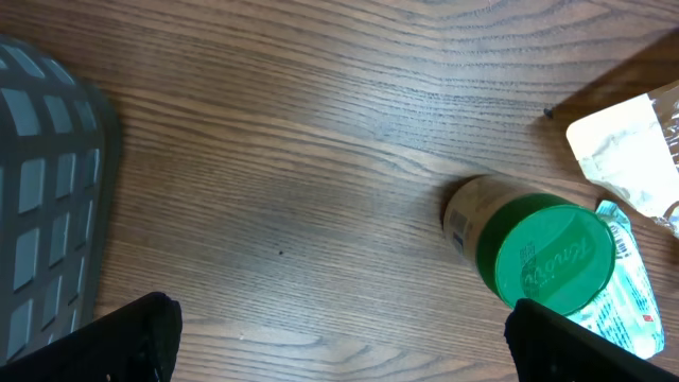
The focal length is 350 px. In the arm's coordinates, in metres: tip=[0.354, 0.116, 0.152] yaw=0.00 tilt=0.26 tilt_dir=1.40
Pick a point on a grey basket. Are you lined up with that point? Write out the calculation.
Grey basket: at (59, 128)
Spot straight below the gripper: (330, 195)
Offset right in the image ~ -0.126 m
Offset up in the image ~ 0.048 m
Image right, in the arm's axes = (cos(yaw), sin(yaw)) = (cos(0.00), sin(0.00)) = (1.000, 0.000)
Image up, in the arm's axes = (-sin(yaw), cos(yaw)) = (0.000, 1.000)
Move = offset right * image right + offset up * image up = -0.126 * (1.000, 0.000) + 0.048 * (0.000, 1.000) = (-0.126, 0.048) m
New position = tip + move = (0.354, 0.116) + (-0.126, 0.048) = (0.228, 0.164) m
Distance to move = sqrt((-0.126)**2 + 0.048**2) = 0.135 m
Lined up (within 0.02 m)? 0.135 >= 0.02, so no
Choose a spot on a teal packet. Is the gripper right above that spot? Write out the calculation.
Teal packet: at (621, 314)
Spot straight below the gripper: (330, 195)
Offset right in the image ~ 0.213 m
Offset up in the image ~ -0.084 m
Image right, in the arm's axes = (cos(yaw), sin(yaw)) = (cos(0.00), sin(0.00)) = (1.000, 0.000)
Image up, in the arm's axes = (-sin(yaw), cos(yaw)) = (0.000, 1.000)
Move = offset right * image right + offset up * image up = 0.213 * (1.000, 0.000) + (-0.084) * (0.000, 1.000) = (0.213, -0.084) m
New position = tip + move = (0.354, 0.116) + (0.213, -0.084) = (0.567, 0.032) m
Distance to move = sqrt(0.213**2 + (-0.084)**2) = 0.229 m
Lined up (within 0.02 m)? 0.229 >= 0.02, so no
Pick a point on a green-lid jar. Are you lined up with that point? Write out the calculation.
Green-lid jar: at (536, 243)
Spot straight below the gripper: (330, 195)
Offset right in the image ~ 0.106 m
Offset up in the image ~ -0.009 m
Image right, in the arm's axes = (cos(yaw), sin(yaw)) = (cos(0.00), sin(0.00)) = (1.000, 0.000)
Image up, in the arm's axes = (-sin(yaw), cos(yaw)) = (0.000, 1.000)
Move = offset right * image right + offset up * image up = 0.106 * (1.000, 0.000) + (-0.009) * (0.000, 1.000) = (0.106, -0.009) m
New position = tip + move = (0.354, 0.116) + (0.106, -0.009) = (0.460, 0.107) m
Distance to move = sqrt(0.106**2 + (-0.009)**2) = 0.106 m
Lined up (within 0.02 m)? 0.106 >= 0.02, so no
